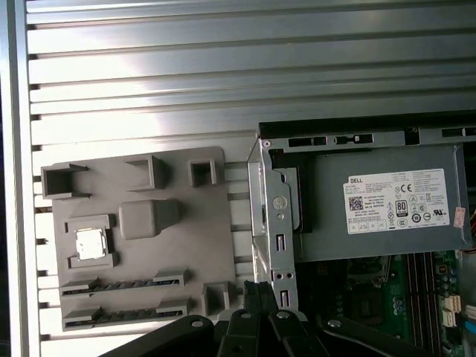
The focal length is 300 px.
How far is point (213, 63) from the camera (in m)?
0.381
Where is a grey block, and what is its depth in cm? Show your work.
Location: (143, 219)
Opposite edges: (147, 200), (151, 237)
Size in pixels = sqrt((151 - 147)^2 + (237 - 200)^2) = 37 px
Real size: about 2.8 cm
Distance from the camera = focal length * real size / size in pixels = 300 * 2.8 / 37 = 22.7 cm
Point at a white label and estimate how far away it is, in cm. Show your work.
Location: (407, 200)
Opposite edges: (345, 205), (446, 196)
Size in pixels = sqrt((446 - 345)^2 + (205 - 196)^2) = 101 px
Real size: about 7.7 cm
Distance from the camera = focal length * real size / size in pixels = 300 * 7.7 / 101 = 22.9 cm
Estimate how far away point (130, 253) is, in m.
0.363
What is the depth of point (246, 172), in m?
0.376
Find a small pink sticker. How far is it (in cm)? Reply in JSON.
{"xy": [460, 212], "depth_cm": 21.7}
